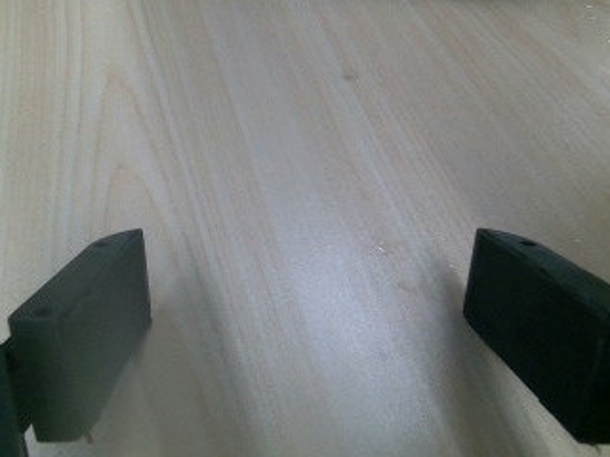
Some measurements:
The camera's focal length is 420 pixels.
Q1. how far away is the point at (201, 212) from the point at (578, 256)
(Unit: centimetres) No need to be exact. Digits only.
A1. 10

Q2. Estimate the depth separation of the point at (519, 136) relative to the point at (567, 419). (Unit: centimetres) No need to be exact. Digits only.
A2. 7

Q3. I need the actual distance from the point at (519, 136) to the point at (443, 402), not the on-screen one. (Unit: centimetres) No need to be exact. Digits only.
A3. 9

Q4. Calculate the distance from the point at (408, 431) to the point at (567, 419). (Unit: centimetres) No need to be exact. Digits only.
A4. 3

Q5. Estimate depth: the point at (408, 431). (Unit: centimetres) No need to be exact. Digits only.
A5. 9

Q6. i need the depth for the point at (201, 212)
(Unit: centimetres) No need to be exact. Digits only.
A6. 11

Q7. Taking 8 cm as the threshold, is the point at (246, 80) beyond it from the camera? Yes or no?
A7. Yes.

